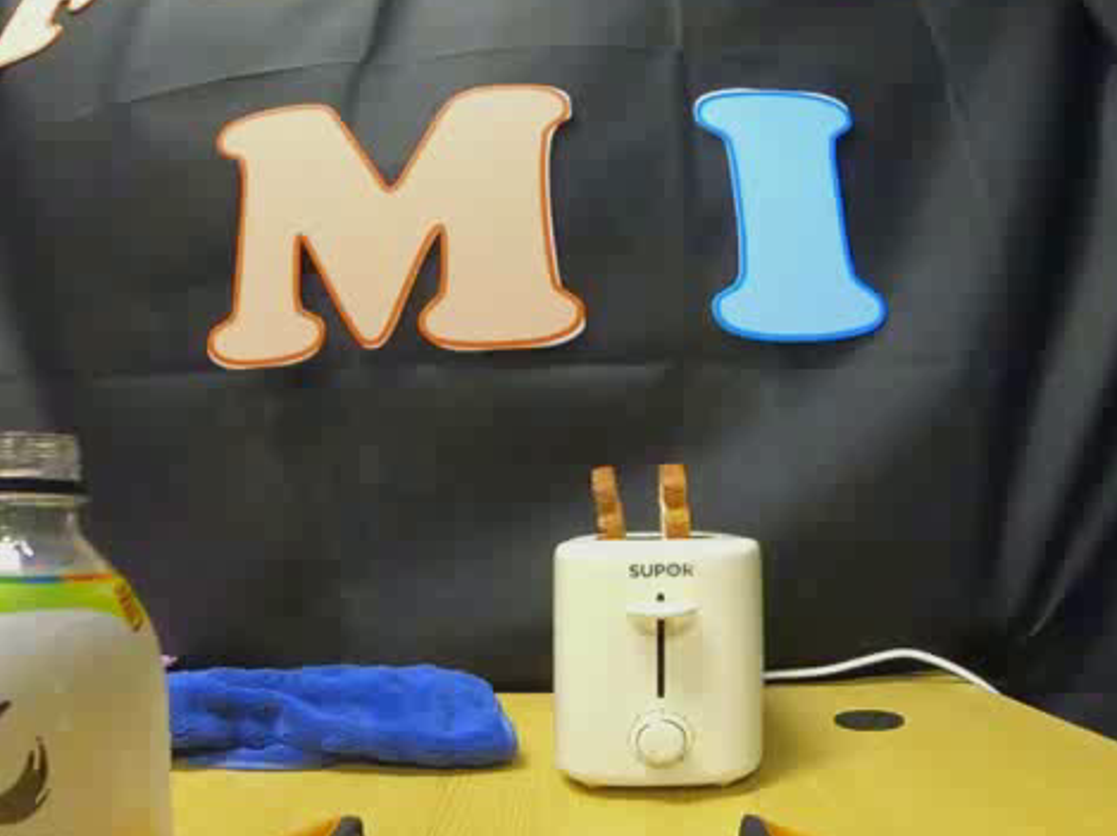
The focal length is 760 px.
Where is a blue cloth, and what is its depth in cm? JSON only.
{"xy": [256, 718], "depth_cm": 56.9}
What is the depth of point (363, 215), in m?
0.865
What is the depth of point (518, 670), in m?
0.858
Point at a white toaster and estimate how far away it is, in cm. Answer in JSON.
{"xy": [649, 594], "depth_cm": 51.2}
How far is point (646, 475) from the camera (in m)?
0.872
